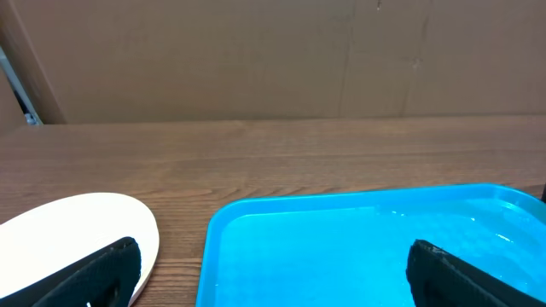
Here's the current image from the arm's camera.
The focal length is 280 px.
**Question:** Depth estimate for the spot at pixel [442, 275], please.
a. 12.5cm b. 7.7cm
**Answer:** b

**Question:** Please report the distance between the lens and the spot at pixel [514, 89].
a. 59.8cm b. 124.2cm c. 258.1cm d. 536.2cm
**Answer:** a

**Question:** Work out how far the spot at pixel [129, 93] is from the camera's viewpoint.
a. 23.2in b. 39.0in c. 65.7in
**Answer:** a

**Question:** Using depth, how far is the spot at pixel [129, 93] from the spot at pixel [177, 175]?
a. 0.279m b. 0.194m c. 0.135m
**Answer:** a

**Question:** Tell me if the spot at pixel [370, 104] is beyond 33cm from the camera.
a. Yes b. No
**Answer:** a

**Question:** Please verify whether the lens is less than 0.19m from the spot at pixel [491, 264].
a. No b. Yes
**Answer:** a

